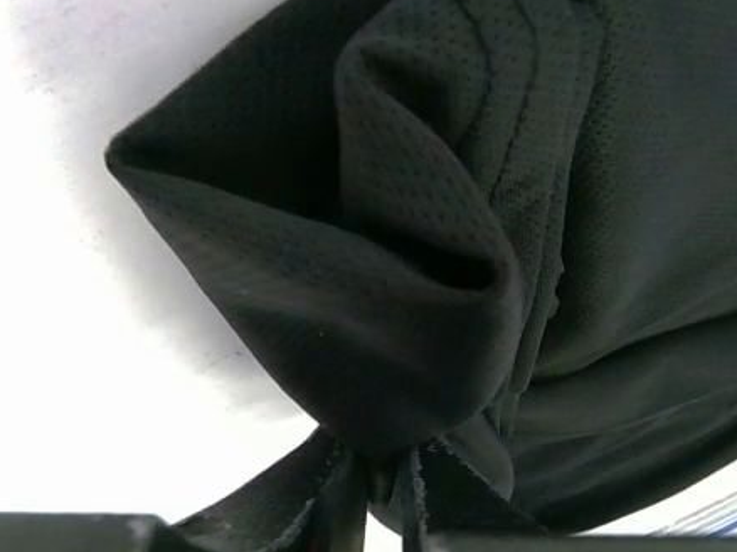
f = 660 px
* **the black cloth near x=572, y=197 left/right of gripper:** right
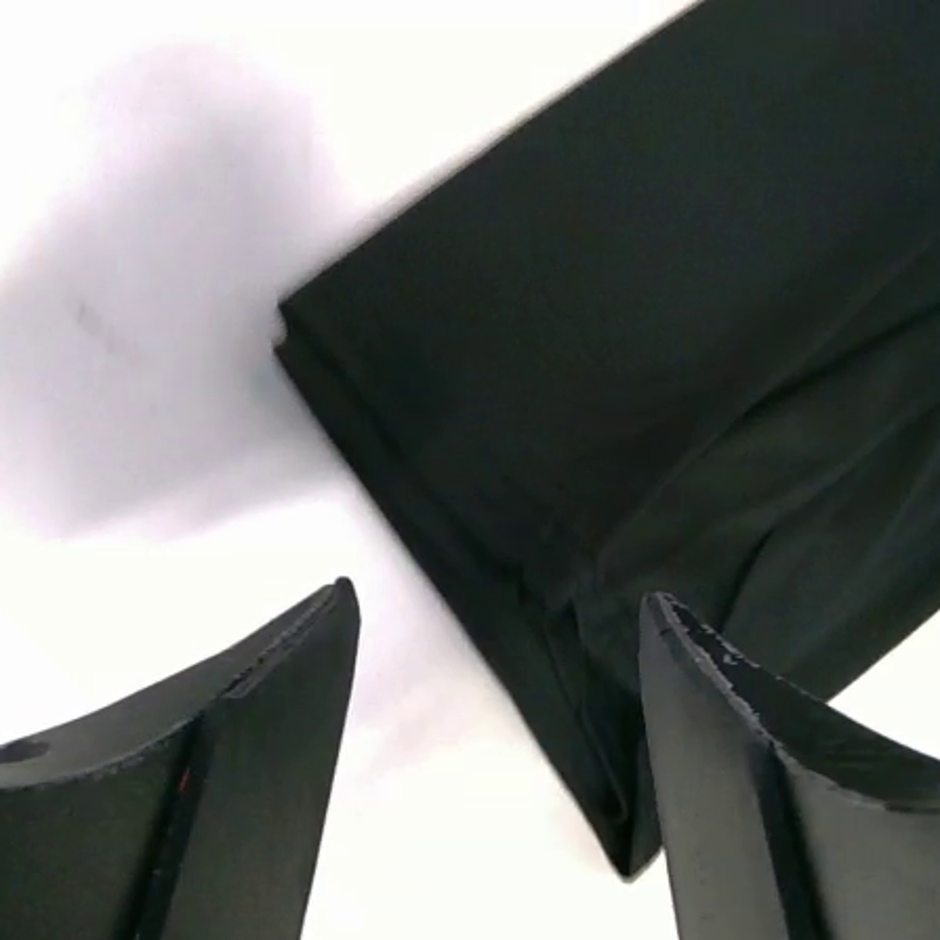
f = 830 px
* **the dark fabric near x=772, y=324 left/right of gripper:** right
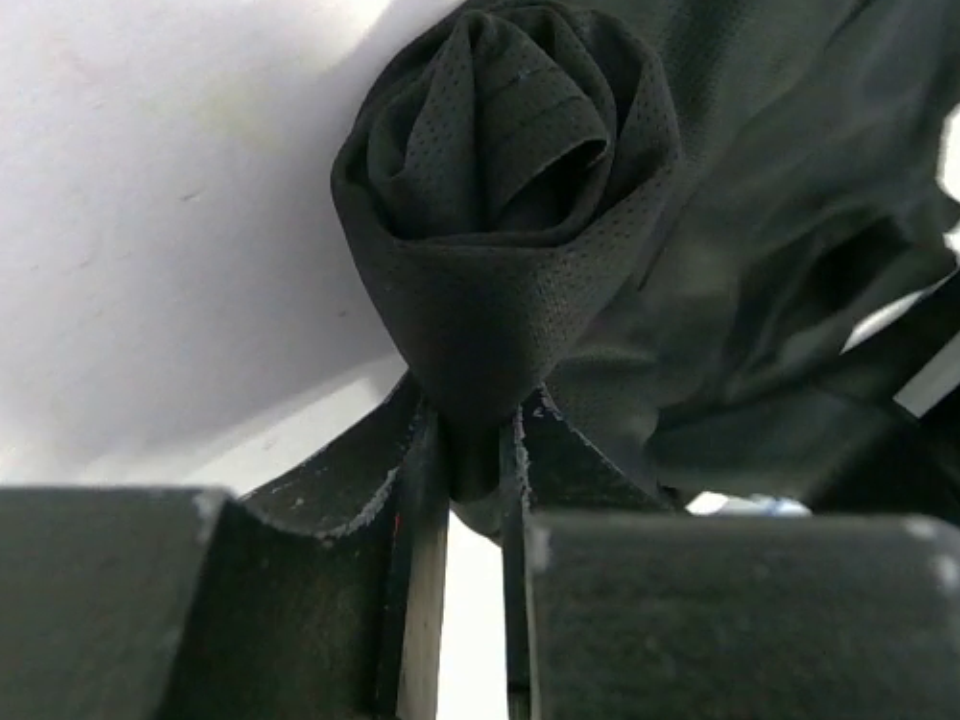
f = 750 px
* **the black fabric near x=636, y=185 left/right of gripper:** right
